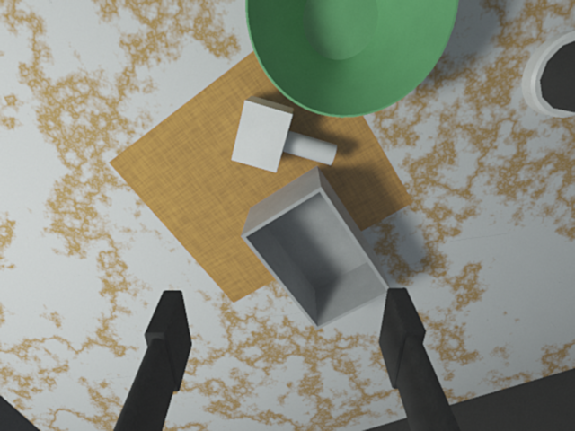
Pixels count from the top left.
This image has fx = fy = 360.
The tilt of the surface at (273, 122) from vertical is 90 deg.
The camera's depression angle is 66 deg.
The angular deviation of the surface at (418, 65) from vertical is 28 deg.
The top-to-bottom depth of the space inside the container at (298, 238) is 0.08 metres.
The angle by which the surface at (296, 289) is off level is 90 deg.
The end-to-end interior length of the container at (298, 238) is 0.15 metres.
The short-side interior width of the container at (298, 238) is 0.10 metres.
